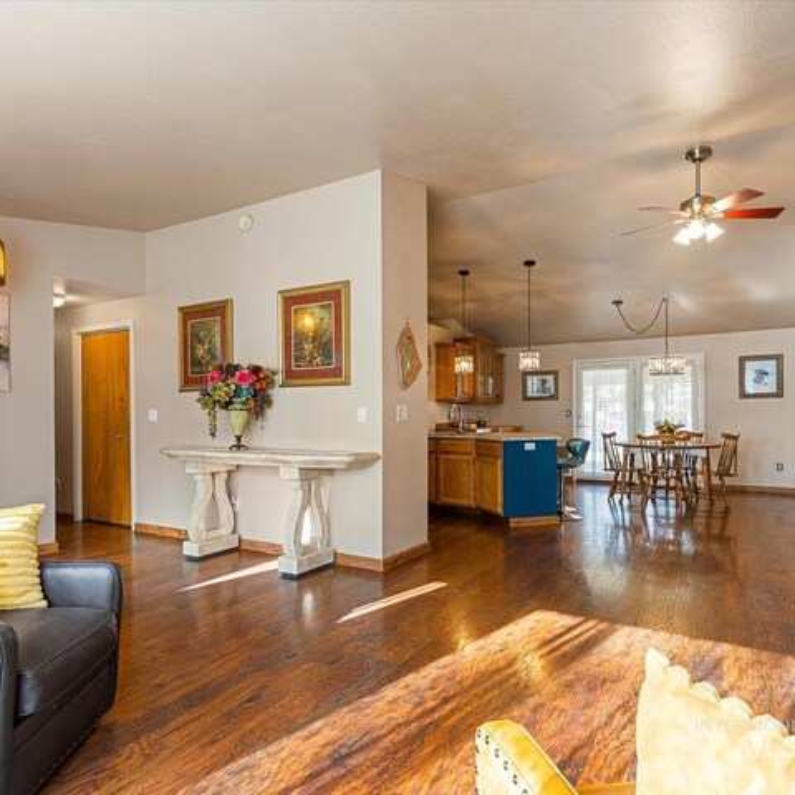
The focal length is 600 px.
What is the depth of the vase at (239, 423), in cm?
482.4
